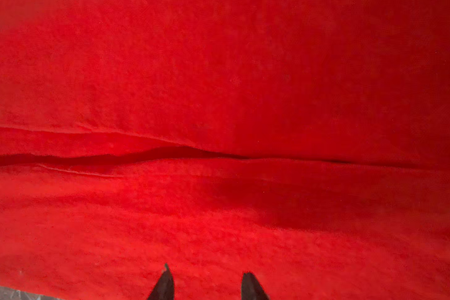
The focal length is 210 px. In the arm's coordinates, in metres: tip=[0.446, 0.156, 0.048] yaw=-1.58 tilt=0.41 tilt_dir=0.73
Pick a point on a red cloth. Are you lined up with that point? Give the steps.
Red cloth: at (139, 116)
Spot straight below the gripper: (219, 240)
Offset right in the image ≈ -0.049 m
Offset up in the image ≈ 0.070 m
Image right, in the arm's axes = (cos(yaw), sin(yaw)) = (cos(-1.58), sin(-1.58)) = (-0.009, -1.000)
Image up, in the arm's axes = (-sin(yaw), cos(yaw)) = (1.000, -0.009)
Move = offset right * image right + offset up * image up = -0.049 * (-0.009, -1.000) + 0.070 * (1.000, -0.009) = (0.070, 0.048) m
Goal = tip + move = (0.446, 0.156) + (0.070, 0.048) = (0.516, 0.204) m
Length of the move = sqrt(0.070^2 + 0.048^2) = 0.085 m
Lined up (within 0.02 m)? 0.085 >= 0.02, so no
